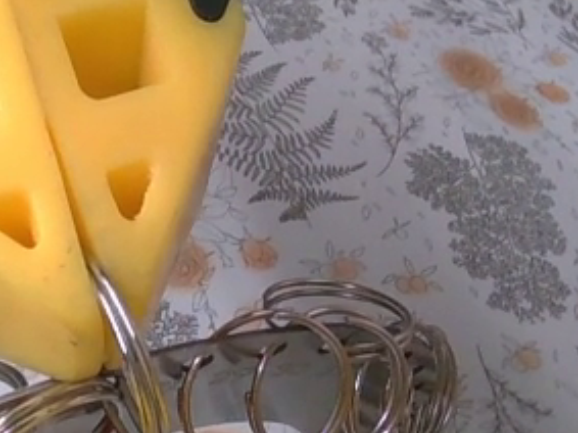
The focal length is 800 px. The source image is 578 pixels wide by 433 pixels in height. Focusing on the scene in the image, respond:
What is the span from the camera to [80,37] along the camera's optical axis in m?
0.08

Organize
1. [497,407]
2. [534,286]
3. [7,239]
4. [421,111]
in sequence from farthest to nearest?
[421,111] > [534,286] > [497,407] > [7,239]

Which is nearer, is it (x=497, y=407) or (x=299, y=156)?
(x=497, y=407)

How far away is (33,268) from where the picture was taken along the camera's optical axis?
7.3 cm

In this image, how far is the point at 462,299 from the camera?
0.42 m

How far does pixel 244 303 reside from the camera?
38.3 cm

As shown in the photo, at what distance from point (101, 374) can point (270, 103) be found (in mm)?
396

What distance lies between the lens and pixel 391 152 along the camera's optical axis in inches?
18.61

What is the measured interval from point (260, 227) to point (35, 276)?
1.119 feet

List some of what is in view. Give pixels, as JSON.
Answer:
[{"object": "keyring", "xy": [391, 366]}]

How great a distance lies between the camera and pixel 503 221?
457 millimetres

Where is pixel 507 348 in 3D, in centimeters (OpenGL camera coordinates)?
(10.3, -6.3, -40.3)

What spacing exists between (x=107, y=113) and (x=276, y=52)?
1.435 feet

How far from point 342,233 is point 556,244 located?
12.1cm

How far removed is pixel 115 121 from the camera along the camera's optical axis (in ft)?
0.26

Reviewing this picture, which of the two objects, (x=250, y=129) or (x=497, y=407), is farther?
(x=250, y=129)

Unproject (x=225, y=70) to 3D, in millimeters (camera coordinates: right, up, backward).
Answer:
(-7, 16, -87)

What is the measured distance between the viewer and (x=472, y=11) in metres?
0.59
